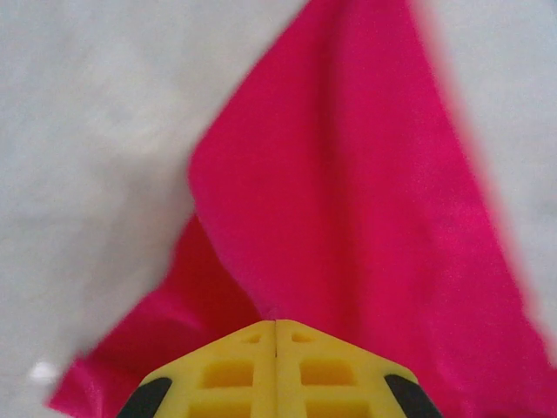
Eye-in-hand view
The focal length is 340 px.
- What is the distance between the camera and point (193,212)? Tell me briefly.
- The distance from the camera to point (193,212) is 0.212 metres.
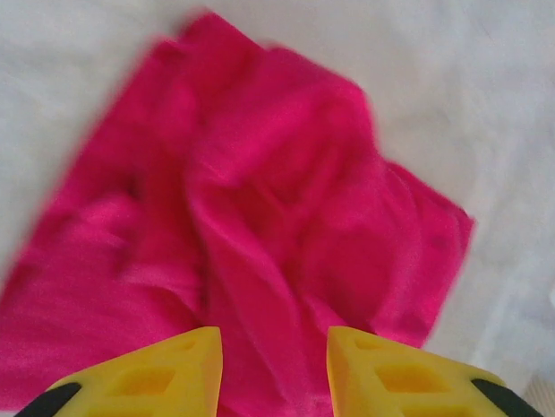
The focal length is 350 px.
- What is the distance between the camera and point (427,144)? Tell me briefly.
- The distance from the camera to point (427,144) is 0.280 metres.
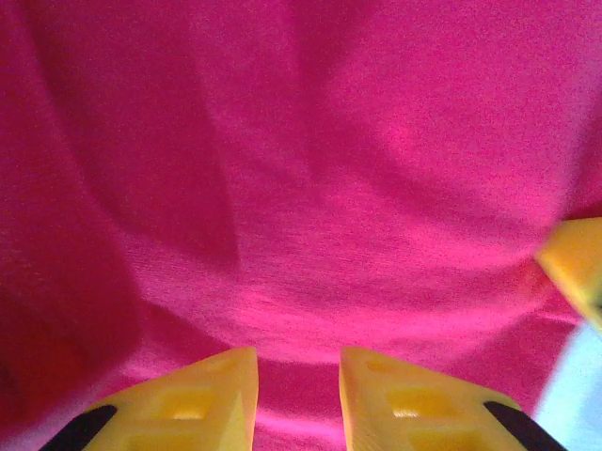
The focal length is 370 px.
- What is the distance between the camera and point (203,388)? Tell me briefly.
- The distance from the camera to point (203,388) is 0.070 metres.
